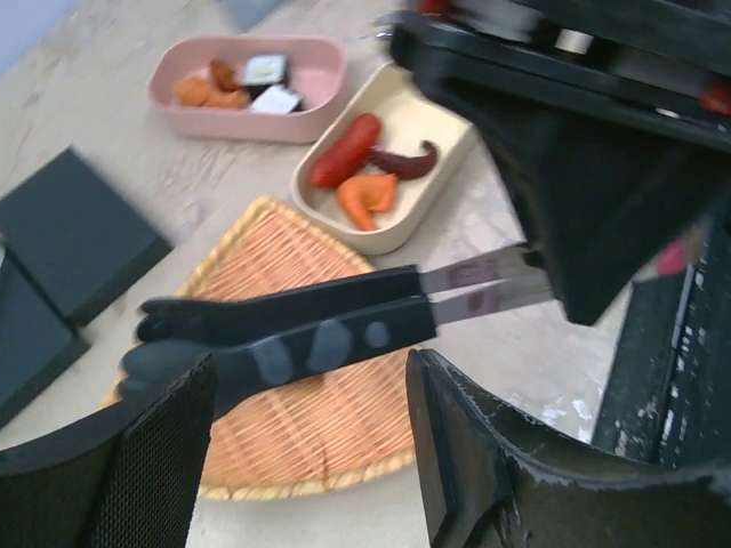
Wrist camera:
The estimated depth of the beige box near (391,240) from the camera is 379 mm.
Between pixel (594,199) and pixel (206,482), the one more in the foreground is pixel (594,199).
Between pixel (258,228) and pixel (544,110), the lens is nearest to pixel (544,110).
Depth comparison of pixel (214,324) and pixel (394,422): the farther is pixel (394,422).
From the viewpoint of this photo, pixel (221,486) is 289 mm away.
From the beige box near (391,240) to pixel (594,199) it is 235 mm.
